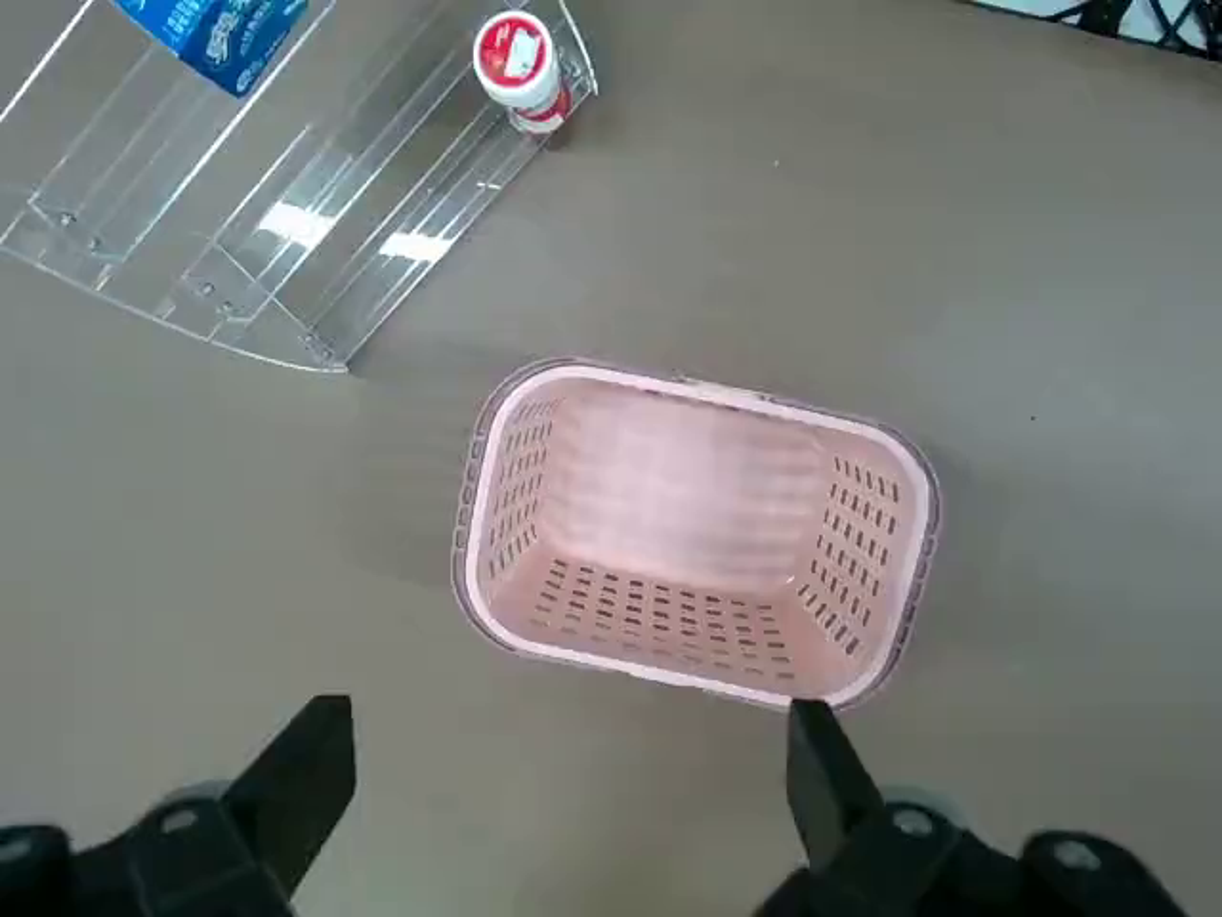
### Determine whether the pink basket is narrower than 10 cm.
no

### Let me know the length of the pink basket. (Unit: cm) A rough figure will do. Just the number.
30

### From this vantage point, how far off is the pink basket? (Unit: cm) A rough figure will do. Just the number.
46

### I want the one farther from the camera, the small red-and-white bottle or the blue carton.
small red-and-white bottle

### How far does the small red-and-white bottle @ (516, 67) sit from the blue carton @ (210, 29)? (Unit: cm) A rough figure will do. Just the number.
18

